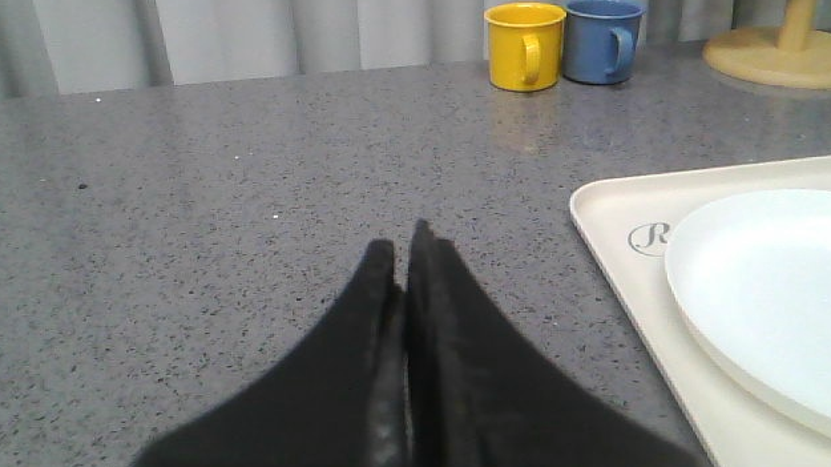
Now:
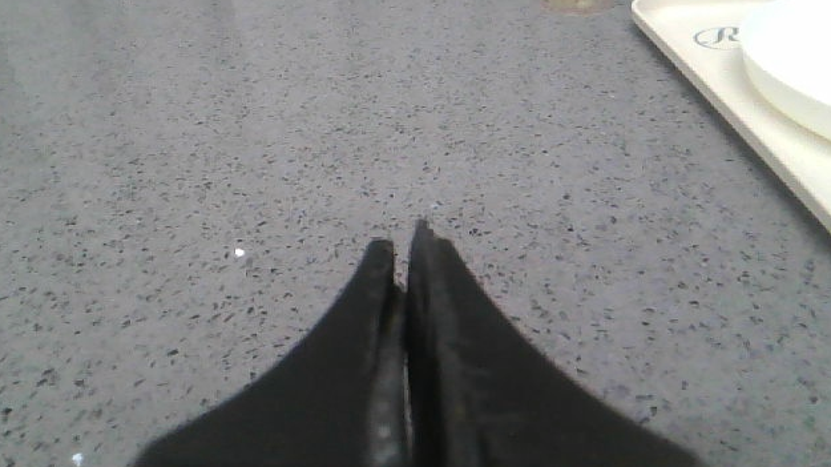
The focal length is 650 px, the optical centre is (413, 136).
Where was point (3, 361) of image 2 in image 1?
out of view
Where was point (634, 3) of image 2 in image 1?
[572, 201]
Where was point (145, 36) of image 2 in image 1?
[103, 248]
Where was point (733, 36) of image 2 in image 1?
[663, 236]
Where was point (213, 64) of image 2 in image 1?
[171, 289]
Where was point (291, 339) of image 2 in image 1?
out of view
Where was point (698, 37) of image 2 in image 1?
[631, 238]
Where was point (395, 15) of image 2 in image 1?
[349, 206]
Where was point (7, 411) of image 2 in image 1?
out of view
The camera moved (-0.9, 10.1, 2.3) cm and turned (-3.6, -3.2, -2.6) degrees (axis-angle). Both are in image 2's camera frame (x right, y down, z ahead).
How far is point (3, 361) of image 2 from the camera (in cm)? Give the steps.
Same point in image 1: out of view, so can't triangulate
Depth ≈ 18.8 cm
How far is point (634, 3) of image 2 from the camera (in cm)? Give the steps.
Same point in image 1: (572, 201)
Lens distortion: small
With the camera's turn undone = (572, 201) rotated by (3.6, 3.2, 2.6) degrees = (608, 169)
Shift in y = 169 - 3 = 166 px
Pixels from centre = 169 - 136 = 33 px
Depth = (focal length × move down - pixels from centre × move ahead) / shift = (650 × 10.1 - 33 × 2.3) / 166 = (6565 - 75.9) / 166 = 6489.1 / 166 = 39.1 cm
